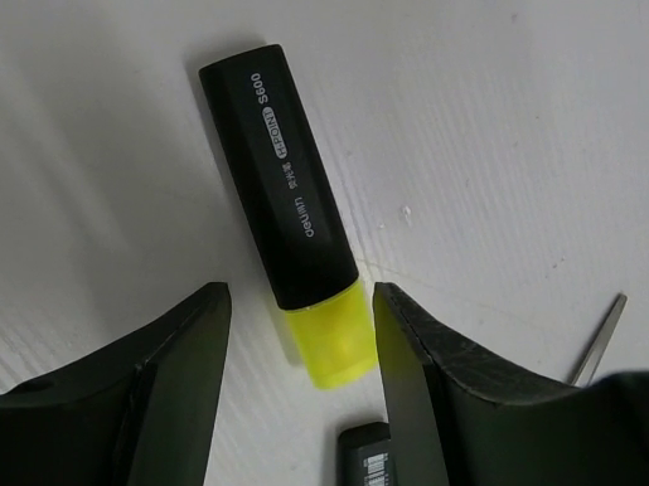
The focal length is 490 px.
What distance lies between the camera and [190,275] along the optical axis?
0.147 m

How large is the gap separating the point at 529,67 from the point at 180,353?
15.5 cm

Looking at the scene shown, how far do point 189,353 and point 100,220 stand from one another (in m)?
0.052

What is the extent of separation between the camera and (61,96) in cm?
12.1

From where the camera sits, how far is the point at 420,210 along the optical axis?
0.174 metres

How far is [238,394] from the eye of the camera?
164mm

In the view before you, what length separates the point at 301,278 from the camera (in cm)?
14.6

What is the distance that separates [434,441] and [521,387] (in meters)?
0.015

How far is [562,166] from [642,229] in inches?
2.52

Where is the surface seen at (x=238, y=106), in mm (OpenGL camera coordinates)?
(-23, 36, -129)

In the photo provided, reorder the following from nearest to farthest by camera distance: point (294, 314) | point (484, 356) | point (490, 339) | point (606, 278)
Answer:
point (484, 356) → point (294, 314) → point (490, 339) → point (606, 278)

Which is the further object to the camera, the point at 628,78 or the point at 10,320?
the point at 628,78

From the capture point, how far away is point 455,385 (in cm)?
7.0

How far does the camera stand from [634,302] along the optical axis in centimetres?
23.8

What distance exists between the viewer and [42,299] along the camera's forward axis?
0.132 metres

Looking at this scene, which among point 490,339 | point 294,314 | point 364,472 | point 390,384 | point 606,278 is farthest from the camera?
point 606,278

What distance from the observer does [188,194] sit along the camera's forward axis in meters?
0.140

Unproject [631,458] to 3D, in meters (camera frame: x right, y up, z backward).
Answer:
(0.020, -0.014, -0.033)

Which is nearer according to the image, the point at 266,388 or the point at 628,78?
the point at 266,388

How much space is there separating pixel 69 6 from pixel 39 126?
3.0 cm

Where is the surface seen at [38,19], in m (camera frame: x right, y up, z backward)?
(-0.069, 0.054, -0.115)

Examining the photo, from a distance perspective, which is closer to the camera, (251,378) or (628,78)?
(251,378)

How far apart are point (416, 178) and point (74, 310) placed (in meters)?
0.114
